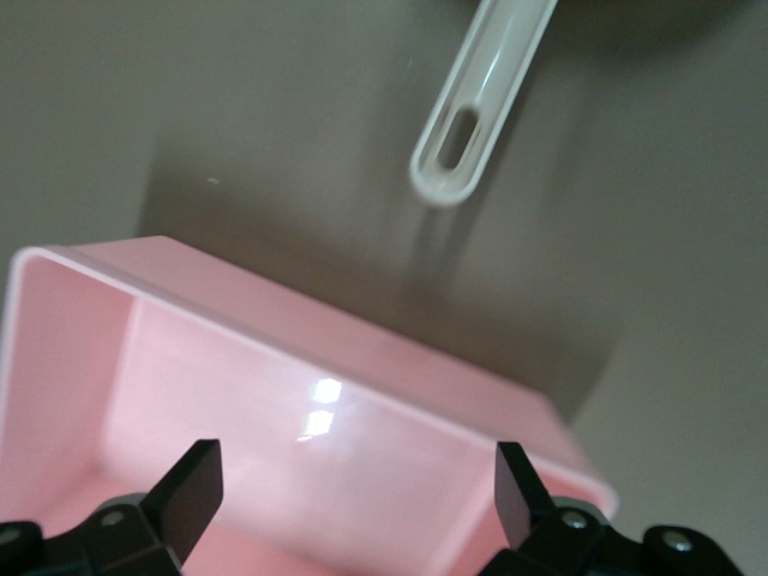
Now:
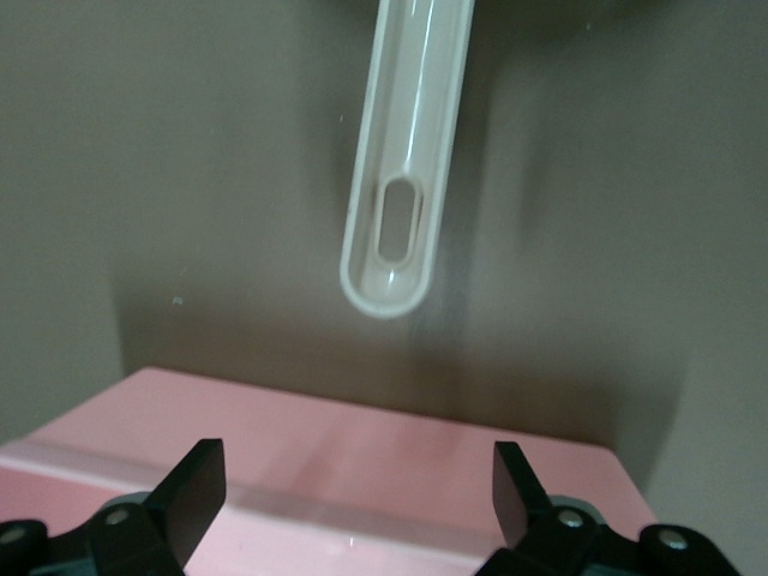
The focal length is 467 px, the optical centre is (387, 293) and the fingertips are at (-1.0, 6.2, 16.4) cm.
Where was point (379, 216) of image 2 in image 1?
[446, 130]
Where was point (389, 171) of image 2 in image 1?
[462, 100]
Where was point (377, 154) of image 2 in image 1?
[457, 85]
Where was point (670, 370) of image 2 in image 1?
[607, 337]
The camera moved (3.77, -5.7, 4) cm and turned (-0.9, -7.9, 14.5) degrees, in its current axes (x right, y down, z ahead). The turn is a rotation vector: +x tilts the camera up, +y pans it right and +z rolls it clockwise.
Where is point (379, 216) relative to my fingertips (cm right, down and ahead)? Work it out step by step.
In image 1: (446, 130)
Lens distortion: small
Corrected for the turn = (446, 130) rotated by (0.9, 7.9, -14.5) degrees = (467, 100)
Parallax in y = 100 - 216 = -116 px
Pixels from centre = 100 - 293 = -193 px
Depth = (focal length × move down - pixels from centre × move ahead) / parallax = (467 × (-5.7) - (-193) × 4) / (-116) = (-2661.9 - (-772)) / (-116) = -1889.9 / (-116) = 16.3 cm
Right of the camera = (x - centre x) × depth / focal length = (379 - 387) × 16.3 / 467 = -0.3 cm
Down from the camera = (y - centre y) × depth / focal length = (216 - 293) × 16.3 / 467 = -2.7 cm
Offset = (right, down, depth) - fingertips = (-0.3, -2.7, 16.3) - (-1.0, 6.2, 16.4) = (0.7, -8.9, -0.1) cm
Would closing now pinch that exact spot? no
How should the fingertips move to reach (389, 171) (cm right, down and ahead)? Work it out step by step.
In image 1: (462, 100)
Lens distortion: small
Corrected for the turn = (462, 100) rotated by (0.9, 7.9, -14.5) degrees = (476, 65)
Parallax in y = 65 - 171 = -106 px
Pixels from centre = 65 - 293 = -228 px
Depth = (focal length × move down - pixels from centre × move ahead) / parallax = (467 × (-5.7) - (-228) × 4) / (-106) = (-2661.9 - (-912)) / (-106) = -1749.9 / (-106) = 16.5 cm
Right of the camera = (x - centre x) × depth / focal length = (389 - 387) × 16.5 / 467 = 0.1 cm
Down from the camera = (y - centre y) × depth / focal length = (171 - 293) × 16.5 / 467 = -4.3 cm
Offset = (right, down, depth) - fingertips = (0.1, -4.3, 16.5) - (-1.0, 6.2, 16.4) = (1.1, -10.5, 0.1) cm
Would closing now pinch that exact spot? no
